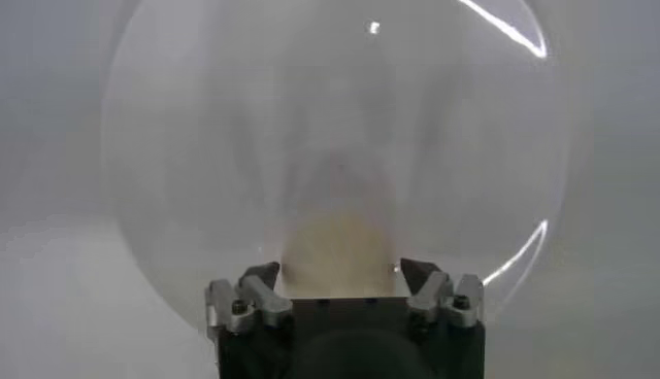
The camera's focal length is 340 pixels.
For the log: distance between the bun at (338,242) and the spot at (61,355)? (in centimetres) Going straight from the bun at (338,242) to the spot at (61,355) covers 22.1 cm.
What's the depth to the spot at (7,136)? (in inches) Relative to the camera, the spot at (7,136) sits at a depth of 9.5 in.
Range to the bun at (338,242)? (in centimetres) In camera coordinates, the bun at (338,242) has a depth of 24.9 cm.
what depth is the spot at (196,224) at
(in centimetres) Along the camera's viewing axis, the spot at (196,224) is 24.2 cm out.
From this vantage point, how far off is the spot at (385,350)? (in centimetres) In camera coordinates, the spot at (385,350) has a depth of 12.3 cm.
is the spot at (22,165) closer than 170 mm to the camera no
